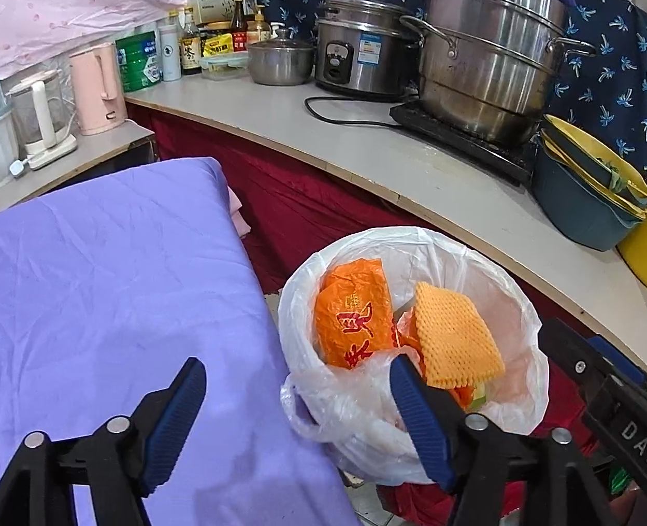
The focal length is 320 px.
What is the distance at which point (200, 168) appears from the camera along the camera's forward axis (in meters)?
0.459

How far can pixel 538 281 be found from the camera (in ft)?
1.034

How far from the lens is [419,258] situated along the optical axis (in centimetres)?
36.9

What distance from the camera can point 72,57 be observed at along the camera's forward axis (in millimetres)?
483

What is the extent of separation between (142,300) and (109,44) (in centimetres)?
67.3

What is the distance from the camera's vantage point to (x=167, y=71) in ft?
2.545

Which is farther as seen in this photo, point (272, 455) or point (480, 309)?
point (480, 309)

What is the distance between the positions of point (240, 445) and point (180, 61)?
1.094 metres

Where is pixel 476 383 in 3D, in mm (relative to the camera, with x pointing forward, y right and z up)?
(225, 127, -96)

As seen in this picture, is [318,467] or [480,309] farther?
[480,309]

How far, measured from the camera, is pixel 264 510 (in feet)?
0.545

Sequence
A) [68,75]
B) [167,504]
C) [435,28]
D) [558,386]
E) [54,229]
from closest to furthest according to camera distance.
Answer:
1. [167,504]
2. [54,229]
3. [435,28]
4. [558,386]
5. [68,75]

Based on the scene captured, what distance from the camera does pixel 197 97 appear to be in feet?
2.139

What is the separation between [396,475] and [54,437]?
0.893 ft

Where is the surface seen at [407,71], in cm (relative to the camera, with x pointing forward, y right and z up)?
(67.8, 22.1, 47.8)

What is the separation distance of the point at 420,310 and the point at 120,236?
0.352 meters

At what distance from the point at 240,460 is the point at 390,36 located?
0.793 m

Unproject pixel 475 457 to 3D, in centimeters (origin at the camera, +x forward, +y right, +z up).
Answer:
(6.2, 3.9, -4.7)

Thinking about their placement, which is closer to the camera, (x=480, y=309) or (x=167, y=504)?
(x=167, y=504)

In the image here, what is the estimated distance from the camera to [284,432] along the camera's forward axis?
0.212 m

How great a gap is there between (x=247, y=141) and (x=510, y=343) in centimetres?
54.5

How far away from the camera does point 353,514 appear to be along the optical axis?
175mm

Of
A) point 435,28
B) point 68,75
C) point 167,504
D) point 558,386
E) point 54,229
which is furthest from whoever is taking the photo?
point 68,75
